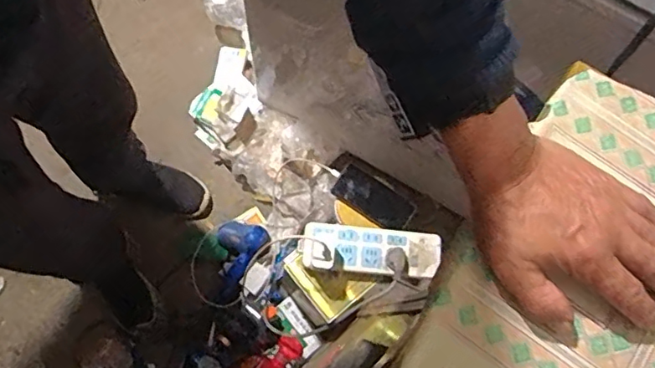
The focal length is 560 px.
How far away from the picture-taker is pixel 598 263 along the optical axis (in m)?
0.34

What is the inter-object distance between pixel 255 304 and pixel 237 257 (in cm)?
11.0

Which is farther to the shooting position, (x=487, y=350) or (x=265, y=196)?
(x=265, y=196)

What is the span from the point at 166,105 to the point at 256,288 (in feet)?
1.58

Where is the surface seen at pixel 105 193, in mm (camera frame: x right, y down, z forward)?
(-484, 21, 1218)

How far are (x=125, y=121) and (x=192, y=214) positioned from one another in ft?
1.13

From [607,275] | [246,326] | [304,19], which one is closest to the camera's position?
[607,275]

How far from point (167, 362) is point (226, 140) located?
489mm

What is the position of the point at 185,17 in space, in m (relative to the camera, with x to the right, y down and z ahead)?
(-0.355, -0.417, 1.398)

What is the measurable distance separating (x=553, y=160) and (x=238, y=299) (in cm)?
92.4

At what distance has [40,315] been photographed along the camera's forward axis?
3.963 ft

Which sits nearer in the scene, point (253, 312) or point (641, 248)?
point (641, 248)

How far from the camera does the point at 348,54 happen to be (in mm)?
1382

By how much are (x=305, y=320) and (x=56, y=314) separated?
0.54 m

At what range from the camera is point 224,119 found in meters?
1.26

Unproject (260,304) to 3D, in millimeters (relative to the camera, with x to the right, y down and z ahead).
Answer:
(-142, 255, 1178)

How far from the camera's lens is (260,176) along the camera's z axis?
4.042 feet

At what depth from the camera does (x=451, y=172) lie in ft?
3.85

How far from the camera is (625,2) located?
52.8 centimetres

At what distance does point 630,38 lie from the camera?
0.56 m

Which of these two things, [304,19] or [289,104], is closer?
[289,104]

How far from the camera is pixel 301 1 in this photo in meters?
1.39

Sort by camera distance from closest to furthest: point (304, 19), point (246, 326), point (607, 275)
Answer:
point (607, 275)
point (246, 326)
point (304, 19)
